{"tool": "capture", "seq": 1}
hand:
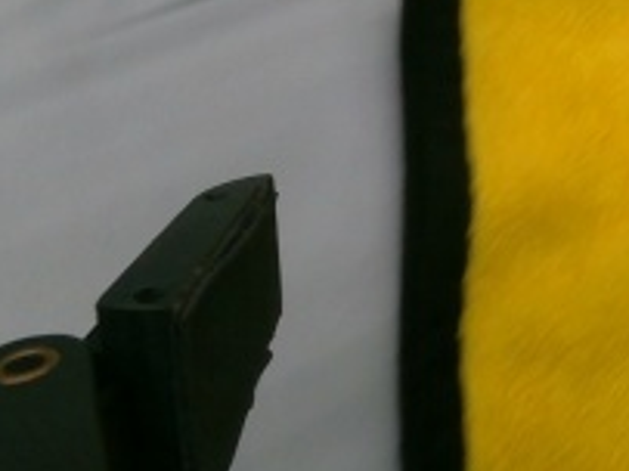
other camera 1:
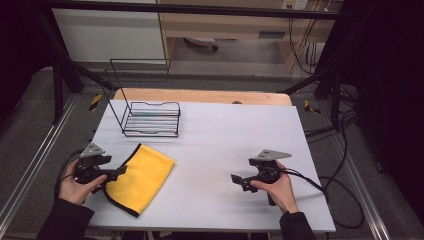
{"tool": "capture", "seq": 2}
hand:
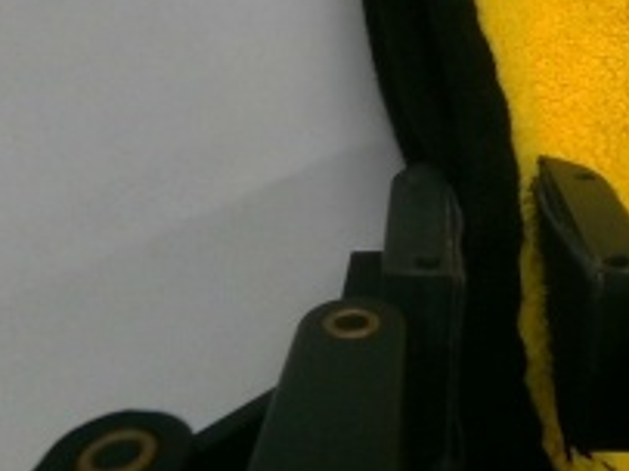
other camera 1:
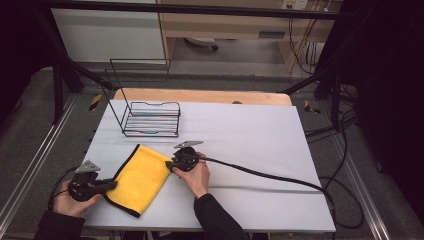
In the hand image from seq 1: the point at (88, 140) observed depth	18 cm
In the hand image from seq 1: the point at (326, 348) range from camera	15 cm
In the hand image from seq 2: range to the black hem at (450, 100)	10 cm
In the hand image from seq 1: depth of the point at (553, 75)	17 cm
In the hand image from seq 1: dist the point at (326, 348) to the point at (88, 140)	8 cm
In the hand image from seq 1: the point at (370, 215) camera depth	17 cm
